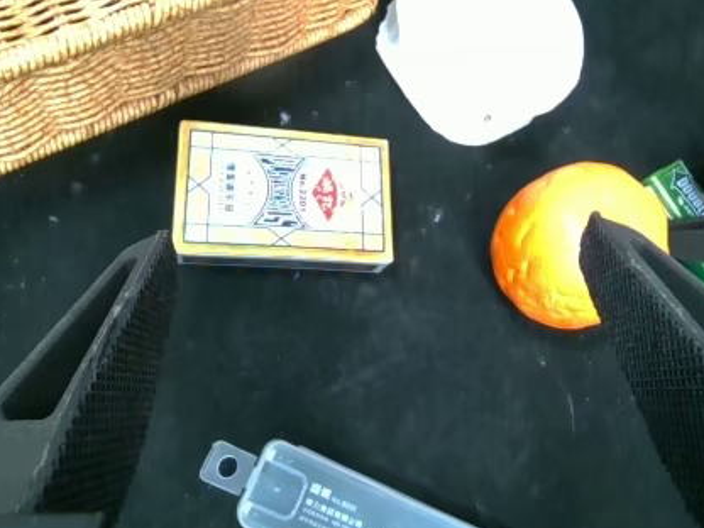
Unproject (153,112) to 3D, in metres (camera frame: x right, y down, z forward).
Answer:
(-0.094, -0.072, 0.255)

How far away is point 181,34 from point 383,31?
0.117 meters

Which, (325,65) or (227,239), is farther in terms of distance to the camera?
(325,65)

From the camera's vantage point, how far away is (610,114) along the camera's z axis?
319 mm

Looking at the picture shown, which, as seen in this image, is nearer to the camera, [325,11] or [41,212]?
[41,212]

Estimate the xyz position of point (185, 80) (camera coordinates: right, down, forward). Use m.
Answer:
(-0.077, -0.085, 0.249)

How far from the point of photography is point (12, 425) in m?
0.068

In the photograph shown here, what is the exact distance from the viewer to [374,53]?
0.962ft

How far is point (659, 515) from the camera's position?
259mm

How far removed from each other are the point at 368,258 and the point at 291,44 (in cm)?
11.9

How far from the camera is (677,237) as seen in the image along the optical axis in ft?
0.842

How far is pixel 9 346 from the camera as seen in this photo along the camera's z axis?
0.703 feet

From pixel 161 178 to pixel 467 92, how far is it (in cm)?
15.0

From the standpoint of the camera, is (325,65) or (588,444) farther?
(325,65)

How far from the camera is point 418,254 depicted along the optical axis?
267mm

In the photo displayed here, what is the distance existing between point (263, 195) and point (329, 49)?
3.94 inches

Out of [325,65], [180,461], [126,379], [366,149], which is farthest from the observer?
[325,65]

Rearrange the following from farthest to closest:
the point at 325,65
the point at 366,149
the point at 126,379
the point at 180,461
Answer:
the point at 325,65 → the point at 366,149 → the point at 180,461 → the point at 126,379

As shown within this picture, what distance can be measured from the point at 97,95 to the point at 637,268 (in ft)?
0.684

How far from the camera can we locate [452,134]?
0.940 feet

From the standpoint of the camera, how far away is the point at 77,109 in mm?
221

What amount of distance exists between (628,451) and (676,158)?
171 mm

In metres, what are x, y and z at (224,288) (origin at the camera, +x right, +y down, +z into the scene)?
(-0.057, 0.011, 0.241)
